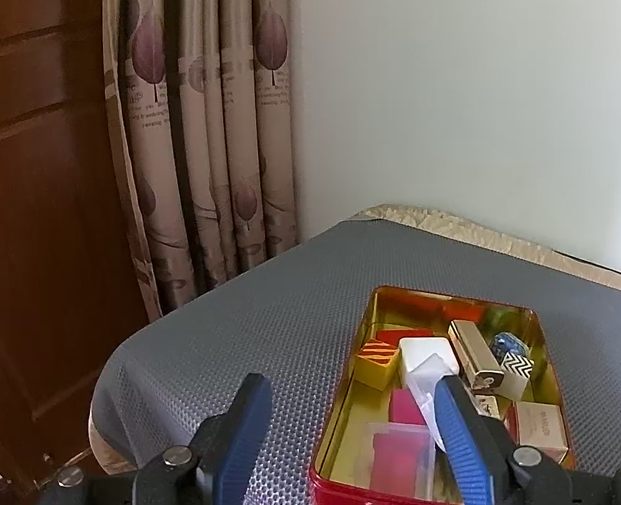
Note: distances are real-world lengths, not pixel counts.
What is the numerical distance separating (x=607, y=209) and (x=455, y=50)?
0.41 m

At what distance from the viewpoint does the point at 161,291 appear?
0.83 meters

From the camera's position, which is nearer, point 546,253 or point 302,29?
point 546,253

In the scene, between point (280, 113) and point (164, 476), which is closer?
point (164, 476)

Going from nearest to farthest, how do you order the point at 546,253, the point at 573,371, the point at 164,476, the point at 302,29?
the point at 164,476 < the point at 573,371 < the point at 546,253 < the point at 302,29

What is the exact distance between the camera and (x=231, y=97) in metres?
0.79

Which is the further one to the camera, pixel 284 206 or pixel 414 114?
pixel 284 206

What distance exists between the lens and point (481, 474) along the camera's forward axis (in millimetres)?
69

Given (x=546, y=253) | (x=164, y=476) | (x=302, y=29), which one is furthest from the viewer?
(x=302, y=29)

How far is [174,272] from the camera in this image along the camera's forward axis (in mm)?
808

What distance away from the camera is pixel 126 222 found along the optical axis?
0.76 meters

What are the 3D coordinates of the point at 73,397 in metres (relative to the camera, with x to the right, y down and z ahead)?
(-0.625, 0.356, 0.800)

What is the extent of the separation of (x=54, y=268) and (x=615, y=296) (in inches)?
43.56

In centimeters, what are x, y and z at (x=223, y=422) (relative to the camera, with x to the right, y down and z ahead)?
(-2.4, 4.4, 9.1)

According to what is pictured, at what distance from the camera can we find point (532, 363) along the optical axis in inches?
12.50

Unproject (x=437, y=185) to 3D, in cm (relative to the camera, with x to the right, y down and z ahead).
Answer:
(26.0, -14.1, 75.4)

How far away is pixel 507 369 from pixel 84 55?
0.92 m

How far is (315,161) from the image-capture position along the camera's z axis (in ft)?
3.08

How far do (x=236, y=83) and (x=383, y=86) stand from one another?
1.038 feet

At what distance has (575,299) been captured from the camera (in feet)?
1.60

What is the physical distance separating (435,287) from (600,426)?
306 mm

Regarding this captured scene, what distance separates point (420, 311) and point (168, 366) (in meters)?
0.30

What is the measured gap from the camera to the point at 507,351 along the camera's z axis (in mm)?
334
